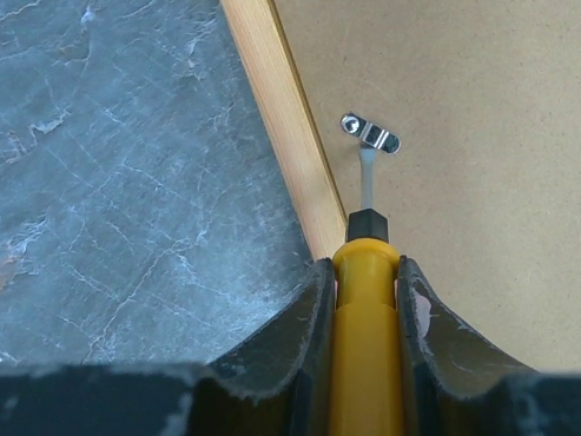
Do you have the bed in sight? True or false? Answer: False
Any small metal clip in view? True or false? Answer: True
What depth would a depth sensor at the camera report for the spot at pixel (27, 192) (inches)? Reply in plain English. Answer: Looking through the camera, the spot at pixel (27, 192) is about 8 in away.
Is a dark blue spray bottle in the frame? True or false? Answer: False
